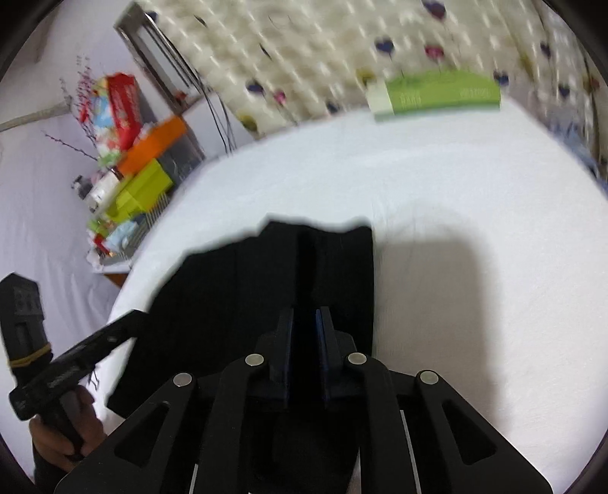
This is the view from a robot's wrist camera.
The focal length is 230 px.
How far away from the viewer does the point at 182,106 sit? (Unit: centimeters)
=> Somewhere near 61.6 centimeters.
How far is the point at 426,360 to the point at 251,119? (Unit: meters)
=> Close to 0.588 meters.
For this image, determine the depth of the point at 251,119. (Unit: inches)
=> Somewhere near 19.7 inches.
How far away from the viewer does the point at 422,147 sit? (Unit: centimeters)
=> 23.4 centimeters, roughly.
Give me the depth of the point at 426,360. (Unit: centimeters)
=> That's 11.0 centimeters.
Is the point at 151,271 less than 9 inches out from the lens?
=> No.
